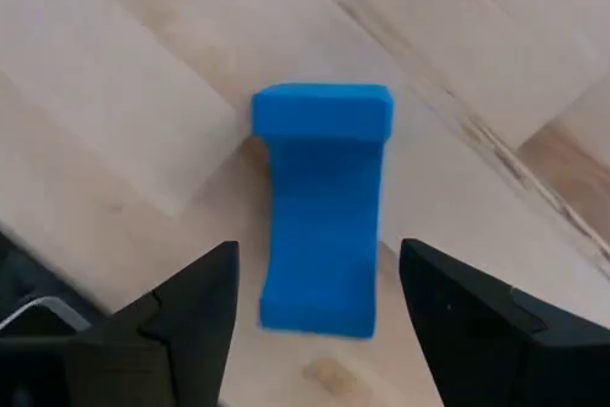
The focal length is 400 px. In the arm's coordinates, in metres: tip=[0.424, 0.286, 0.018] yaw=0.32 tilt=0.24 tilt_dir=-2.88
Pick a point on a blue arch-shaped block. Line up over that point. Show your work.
Blue arch-shaped block: at (322, 207)
Spot straight below the gripper: (324, 255)
Offset right in the picture ≈ -0.002 m
Offset up in the picture ≈ 0.014 m
Picture right, in the arm's axes = (cos(yaw), sin(yaw)) = (cos(0.32), sin(0.32)) = (0.949, 0.315)
Picture up, in the arm's axes = (-sin(yaw), cos(yaw)) = (-0.315, 0.949)
Move = offset right × picture right + offset up × picture up = -0.002 × (0.949, 0.315) + 0.014 × (-0.315, 0.949) = (-0.006, 0.013) m
Target = tip + move = (0.424, 0.286) + (-0.006, 0.013) = (0.418, 0.299) m
Distance to move = √((-0.006)² + 0.013²) = 0.014 m
Lined up already (within 0.02 m)? 0.014 < 0.02, so yes
